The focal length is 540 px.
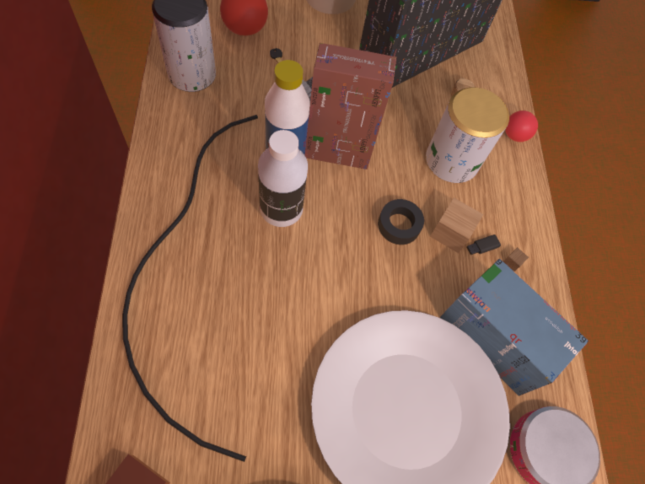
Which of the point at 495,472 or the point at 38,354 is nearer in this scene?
the point at 495,472

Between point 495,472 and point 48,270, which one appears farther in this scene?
point 48,270

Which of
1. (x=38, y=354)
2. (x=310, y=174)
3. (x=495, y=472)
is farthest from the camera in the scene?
(x=38, y=354)

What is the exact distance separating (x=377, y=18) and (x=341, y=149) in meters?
0.174

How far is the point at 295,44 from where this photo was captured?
800 millimetres

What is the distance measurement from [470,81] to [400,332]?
0.389m

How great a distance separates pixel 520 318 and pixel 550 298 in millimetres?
128

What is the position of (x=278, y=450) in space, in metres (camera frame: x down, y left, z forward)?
(0.217, 0.046, 0.559)

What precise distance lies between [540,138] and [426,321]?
112.2 cm

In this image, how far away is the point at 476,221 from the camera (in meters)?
0.651

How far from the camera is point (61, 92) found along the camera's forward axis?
0.947m

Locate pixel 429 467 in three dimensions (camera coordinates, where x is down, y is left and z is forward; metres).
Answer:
(0.236, -0.112, 0.561)

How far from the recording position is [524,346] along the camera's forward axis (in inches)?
21.47

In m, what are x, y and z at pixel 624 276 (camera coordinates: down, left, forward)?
(0.089, -0.769, 1.370)

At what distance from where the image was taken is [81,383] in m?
1.106

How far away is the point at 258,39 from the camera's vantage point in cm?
79.8

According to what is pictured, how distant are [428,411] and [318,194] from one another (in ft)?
0.970

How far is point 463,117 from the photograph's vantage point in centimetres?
62.8

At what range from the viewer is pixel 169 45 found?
669 mm

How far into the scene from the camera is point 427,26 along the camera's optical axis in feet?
2.303

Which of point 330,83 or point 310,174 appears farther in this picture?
point 310,174

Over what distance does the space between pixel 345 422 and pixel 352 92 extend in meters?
0.356

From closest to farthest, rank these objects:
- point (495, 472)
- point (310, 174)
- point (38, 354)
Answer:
1. point (495, 472)
2. point (310, 174)
3. point (38, 354)
